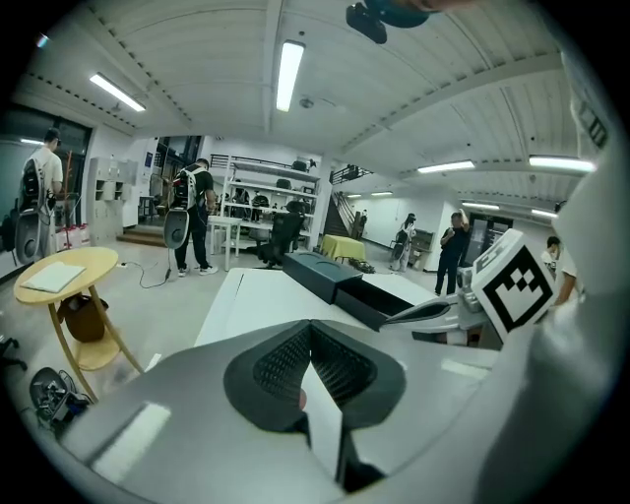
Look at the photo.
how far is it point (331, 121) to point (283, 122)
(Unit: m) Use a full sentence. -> The estimated distance from point (283, 122) to point (331, 121) is 1.02 metres.
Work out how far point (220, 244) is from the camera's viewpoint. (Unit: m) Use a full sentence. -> The distance between the lens and point (220, 244) is 2.81 metres.
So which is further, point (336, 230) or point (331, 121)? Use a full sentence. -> Measured from the camera, the farther of point (336, 230) and point (331, 121) is point (336, 230).
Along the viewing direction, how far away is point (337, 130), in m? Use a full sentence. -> Point (337, 130) appears at a camera distance of 2.57 metres.
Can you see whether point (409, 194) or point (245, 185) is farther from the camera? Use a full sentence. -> Between point (245, 185) and point (409, 194), the one that lies farther from the camera is point (409, 194).
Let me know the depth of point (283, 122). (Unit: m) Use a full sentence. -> In this image, the depth of point (283, 122) is roughly 2.51 metres.
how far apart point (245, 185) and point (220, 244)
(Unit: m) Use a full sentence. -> From point (245, 185) to point (220, 244) it is 1.31 metres.
